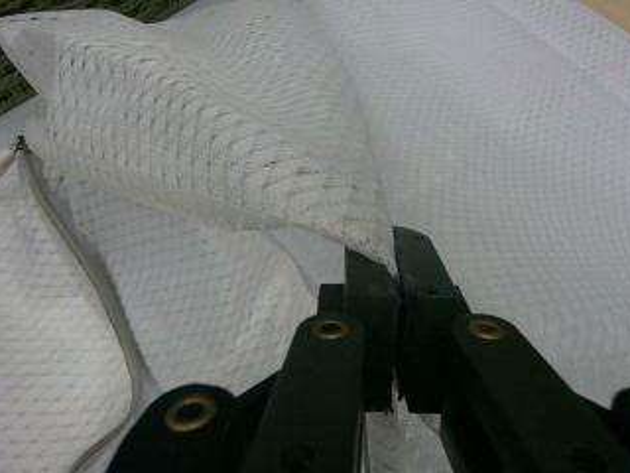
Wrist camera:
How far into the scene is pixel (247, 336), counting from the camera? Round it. 21 cm
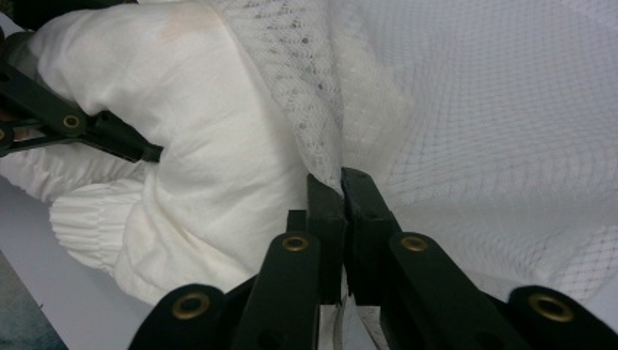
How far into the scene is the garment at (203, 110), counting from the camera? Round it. 12 cm
